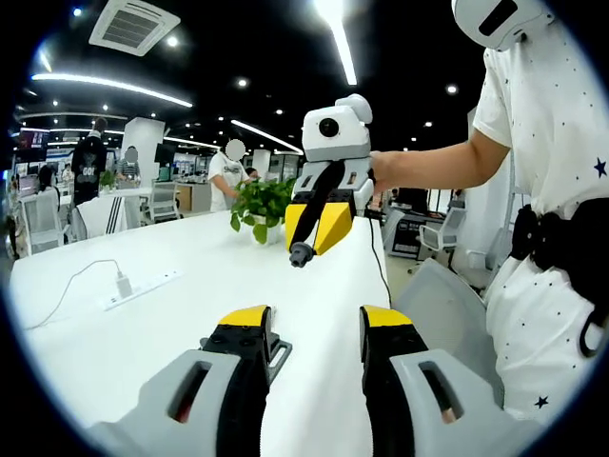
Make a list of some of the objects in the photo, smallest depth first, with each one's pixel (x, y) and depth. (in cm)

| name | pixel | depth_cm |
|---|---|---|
| white office chair | [449, 316] | 27.3 |
| green potted plant | [261, 206] | 80.7 |
| white office chair | [443, 238] | 199.7 |
| white office chair | [162, 207] | 255.8 |

